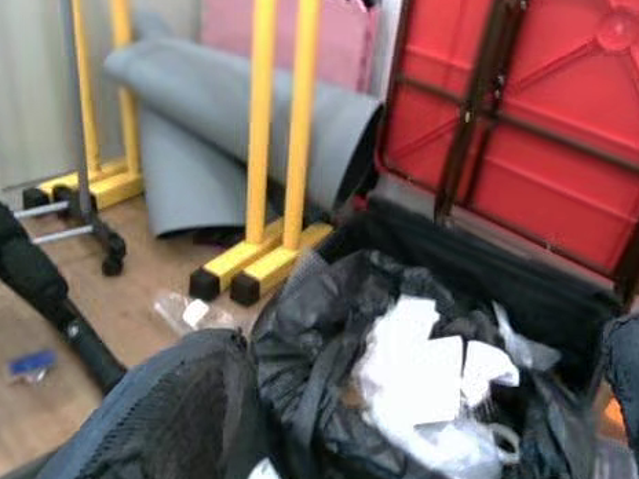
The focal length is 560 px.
1. please estimate depth for the point at <88, 311>
I need it in centimeters.
113.6 centimeters
2. Say the depth of the point at <288, 178>. I need it in centimeters.
119.9 centimeters
3. Checking: how far is the point at <408, 251> from my camera right now, in centimeters?
97.3 centimeters
4. What is the depth value of the point at <105, 326>, in centimeters?
110.3 centimeters
5. How much farther away does the point at <355, 40> sit than the point at <271, 41>, in centimeters?
20.4 centimeters
6. Estimate the camera's range to the point at <300, 354>. I need it in centimeters.
79.7 centimeters
7. I need the actual distance from the point at <271, 41> to the point at <288, 178>, not the on-screen one. I need it in centimeters.
27.8 centimeters
